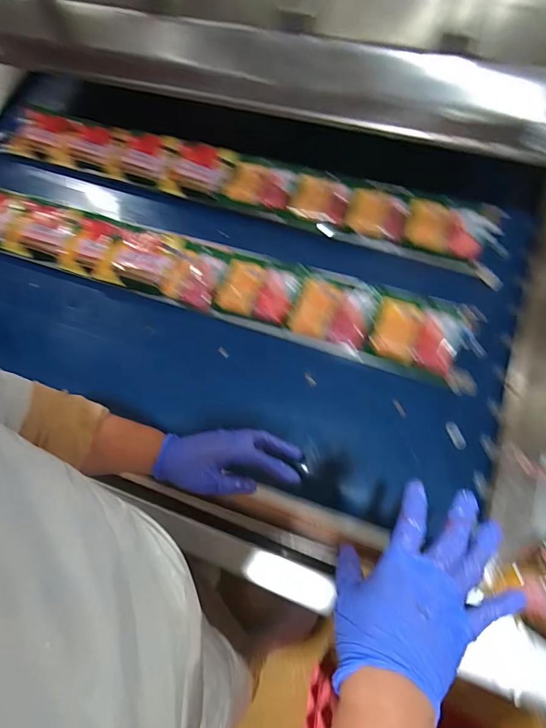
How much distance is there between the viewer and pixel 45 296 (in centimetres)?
77.8

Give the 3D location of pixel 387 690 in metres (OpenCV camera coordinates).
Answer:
(0.071, 0.202, 0.243)

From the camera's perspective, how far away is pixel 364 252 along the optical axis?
0.768m

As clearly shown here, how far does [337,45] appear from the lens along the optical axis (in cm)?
67.0

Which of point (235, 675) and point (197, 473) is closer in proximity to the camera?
point (197, 473)

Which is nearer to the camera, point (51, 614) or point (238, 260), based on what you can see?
point (51, 614)

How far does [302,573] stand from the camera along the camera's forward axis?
0.559m

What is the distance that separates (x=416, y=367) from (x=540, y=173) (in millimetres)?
407

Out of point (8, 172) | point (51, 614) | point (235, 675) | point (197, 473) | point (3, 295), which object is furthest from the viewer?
point (8, 172)

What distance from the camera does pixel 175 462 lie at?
471mm

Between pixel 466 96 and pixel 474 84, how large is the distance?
17mm

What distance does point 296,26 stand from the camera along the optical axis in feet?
2.161

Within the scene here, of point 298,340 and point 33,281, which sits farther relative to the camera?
point 33,281

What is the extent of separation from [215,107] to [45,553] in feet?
2.648

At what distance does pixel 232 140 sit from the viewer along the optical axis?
2.798 ft

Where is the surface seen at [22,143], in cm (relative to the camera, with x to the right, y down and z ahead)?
(-56.2, -49.2, 88.9)

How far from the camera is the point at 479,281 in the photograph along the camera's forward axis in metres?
0.727

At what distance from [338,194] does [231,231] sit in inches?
8.79

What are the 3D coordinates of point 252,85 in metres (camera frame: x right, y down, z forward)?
(-0.037, -0.486, 0.707)

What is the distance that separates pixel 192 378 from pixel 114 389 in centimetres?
14.8

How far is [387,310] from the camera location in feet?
2.284

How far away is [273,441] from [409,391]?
289 millimetres

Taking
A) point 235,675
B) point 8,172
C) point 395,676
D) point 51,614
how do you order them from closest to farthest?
1. point 51,614
2. point 395,676
3. point 235,675
4. point 8,172
